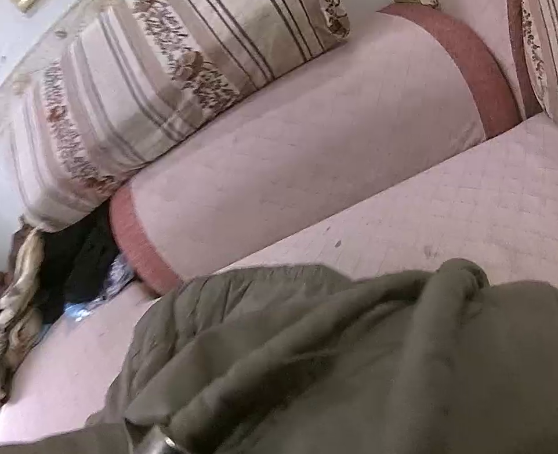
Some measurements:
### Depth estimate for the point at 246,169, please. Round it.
0.59 m

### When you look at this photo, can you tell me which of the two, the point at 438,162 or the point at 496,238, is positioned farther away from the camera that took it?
the point at 438,162

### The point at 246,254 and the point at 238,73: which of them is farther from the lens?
the point at 246,254

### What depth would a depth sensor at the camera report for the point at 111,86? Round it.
0.57 m

